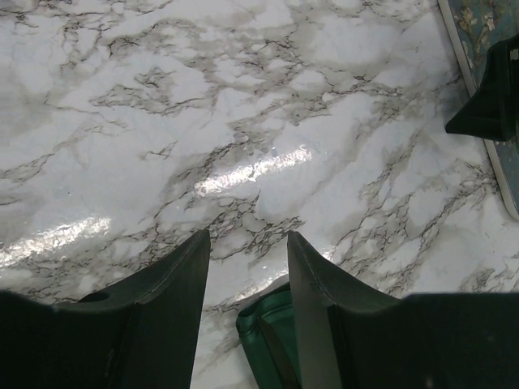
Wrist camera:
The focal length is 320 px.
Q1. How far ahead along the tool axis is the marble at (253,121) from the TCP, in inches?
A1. 6.9 inches

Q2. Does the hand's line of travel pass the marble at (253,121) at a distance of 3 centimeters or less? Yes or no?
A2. no

